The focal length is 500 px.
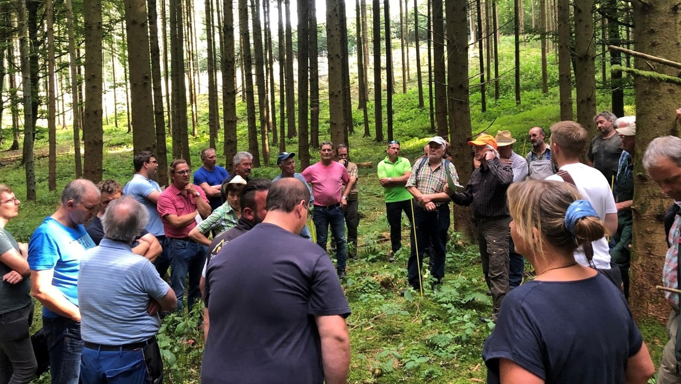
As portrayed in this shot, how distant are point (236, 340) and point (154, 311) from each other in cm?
123

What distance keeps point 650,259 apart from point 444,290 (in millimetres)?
2930

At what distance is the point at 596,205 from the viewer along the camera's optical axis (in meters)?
3.66

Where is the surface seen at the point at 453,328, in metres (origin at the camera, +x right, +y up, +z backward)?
(1.27, -1.54, -5.61)

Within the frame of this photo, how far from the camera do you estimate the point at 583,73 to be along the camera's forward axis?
9.34 m

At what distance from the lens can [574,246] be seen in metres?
1.87

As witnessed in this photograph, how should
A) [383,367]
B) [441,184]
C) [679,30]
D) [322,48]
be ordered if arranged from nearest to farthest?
1. [679,30]
2. [383,367]
3. [441,184]
4. [322,48]

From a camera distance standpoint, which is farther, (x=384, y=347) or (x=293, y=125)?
(x=293, y=125)

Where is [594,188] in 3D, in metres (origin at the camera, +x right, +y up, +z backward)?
(1.87, 0.03, -3.64)

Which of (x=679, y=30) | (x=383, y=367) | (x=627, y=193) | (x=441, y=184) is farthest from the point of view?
(x=441, y=184)

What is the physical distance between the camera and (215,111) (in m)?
28.8

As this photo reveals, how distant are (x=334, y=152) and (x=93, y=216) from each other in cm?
449

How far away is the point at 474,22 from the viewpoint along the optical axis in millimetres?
48625

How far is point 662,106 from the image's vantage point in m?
3.62

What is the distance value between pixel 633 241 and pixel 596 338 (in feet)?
8.50

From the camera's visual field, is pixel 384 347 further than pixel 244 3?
No

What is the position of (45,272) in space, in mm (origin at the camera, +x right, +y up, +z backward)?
(-2157, -587, -3623)

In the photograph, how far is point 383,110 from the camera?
35.0 meters

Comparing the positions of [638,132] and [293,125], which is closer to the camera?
[638,132]

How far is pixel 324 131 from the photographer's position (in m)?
32.1

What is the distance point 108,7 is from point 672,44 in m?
19.2

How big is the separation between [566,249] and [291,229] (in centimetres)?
135

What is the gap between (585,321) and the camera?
5.75ft
